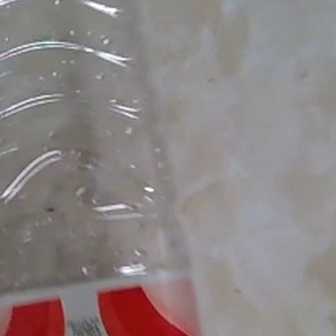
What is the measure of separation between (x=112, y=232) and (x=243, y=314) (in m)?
0.084

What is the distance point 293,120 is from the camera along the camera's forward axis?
24.1cm

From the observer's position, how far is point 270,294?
21.6cm

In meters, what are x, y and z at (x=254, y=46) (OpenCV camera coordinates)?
(0.032, -0.045, 0.246)

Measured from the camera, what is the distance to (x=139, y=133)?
0.219 m

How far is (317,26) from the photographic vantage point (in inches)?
10.16

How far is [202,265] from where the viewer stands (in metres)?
0.211

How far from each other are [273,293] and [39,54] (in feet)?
0.372

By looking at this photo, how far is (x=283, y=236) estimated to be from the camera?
22.4cm

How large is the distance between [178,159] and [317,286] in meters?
0.065

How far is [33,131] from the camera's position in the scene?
0.679 feet

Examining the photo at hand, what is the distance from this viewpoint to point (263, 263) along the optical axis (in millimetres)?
219

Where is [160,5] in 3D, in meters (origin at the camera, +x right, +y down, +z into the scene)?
(-0.003, -0.059, 0.238)

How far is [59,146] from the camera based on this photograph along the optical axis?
0.688ft

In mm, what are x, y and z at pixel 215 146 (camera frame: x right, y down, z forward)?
(16, -7, 227)

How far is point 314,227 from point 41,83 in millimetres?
108
